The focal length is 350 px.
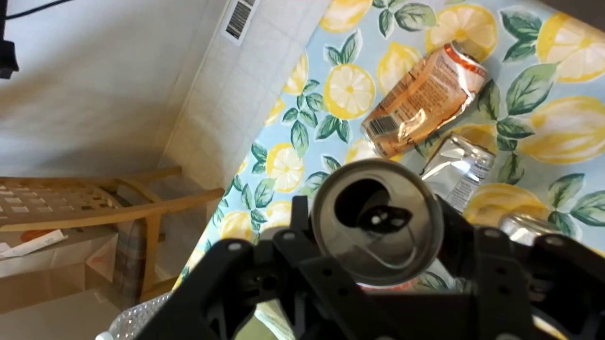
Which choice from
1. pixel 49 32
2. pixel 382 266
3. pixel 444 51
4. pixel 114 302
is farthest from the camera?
pixel 114 302

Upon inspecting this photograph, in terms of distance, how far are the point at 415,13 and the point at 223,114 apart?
1259mm

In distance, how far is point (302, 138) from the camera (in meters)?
0.52

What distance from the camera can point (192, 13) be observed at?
4.698 ft

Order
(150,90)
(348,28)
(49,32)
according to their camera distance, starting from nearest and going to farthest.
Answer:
1. (348,28)
2. (49,32)
3. (150,90)

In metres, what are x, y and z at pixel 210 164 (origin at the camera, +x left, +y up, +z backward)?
(0.449, 0.038, -1.649)

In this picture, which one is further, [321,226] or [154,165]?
[154,165]

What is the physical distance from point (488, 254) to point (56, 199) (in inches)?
53.89

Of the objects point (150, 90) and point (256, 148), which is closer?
point (256, 148)

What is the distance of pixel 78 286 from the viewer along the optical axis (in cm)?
125.3

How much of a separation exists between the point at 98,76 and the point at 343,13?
3.896 feet

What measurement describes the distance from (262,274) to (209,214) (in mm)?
1630

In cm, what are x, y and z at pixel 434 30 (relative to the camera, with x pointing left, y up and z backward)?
(-15.4, 16.9, -41.1)

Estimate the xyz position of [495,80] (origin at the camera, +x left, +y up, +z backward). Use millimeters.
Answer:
(-209, 101, -383)

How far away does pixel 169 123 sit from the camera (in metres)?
1.70

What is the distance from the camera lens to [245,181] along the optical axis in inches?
23.12

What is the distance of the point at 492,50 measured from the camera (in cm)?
38.2

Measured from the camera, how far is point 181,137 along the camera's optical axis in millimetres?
1734

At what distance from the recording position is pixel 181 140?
5.695 ft

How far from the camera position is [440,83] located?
1.273 feet

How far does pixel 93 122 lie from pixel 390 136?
140.0 centimetres

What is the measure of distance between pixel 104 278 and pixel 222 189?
1.901 ft
